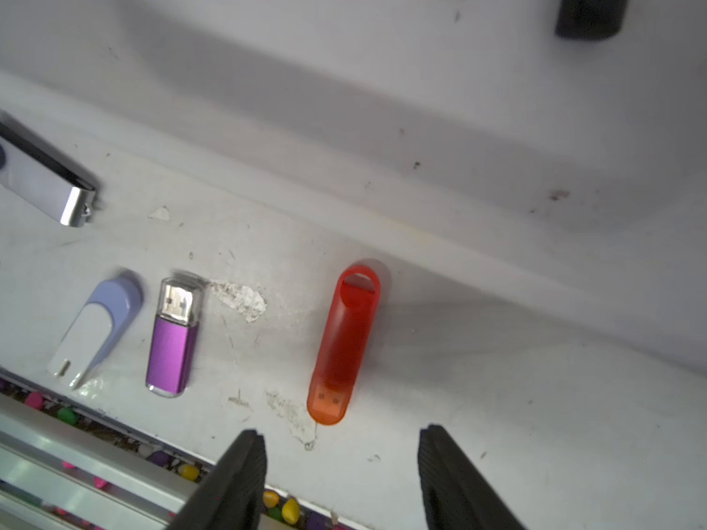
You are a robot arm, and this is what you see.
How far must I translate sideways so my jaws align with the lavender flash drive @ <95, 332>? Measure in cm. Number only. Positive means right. -10.9
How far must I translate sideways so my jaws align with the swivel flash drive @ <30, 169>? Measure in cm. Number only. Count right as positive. -12.7
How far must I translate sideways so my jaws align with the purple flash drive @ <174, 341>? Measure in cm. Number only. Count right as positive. -7.2
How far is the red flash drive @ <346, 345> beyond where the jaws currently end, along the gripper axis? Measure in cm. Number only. 3.5
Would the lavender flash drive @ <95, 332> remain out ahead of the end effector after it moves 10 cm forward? no
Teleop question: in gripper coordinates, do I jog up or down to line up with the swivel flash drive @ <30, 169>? up
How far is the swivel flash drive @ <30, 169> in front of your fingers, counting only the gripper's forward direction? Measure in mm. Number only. 67
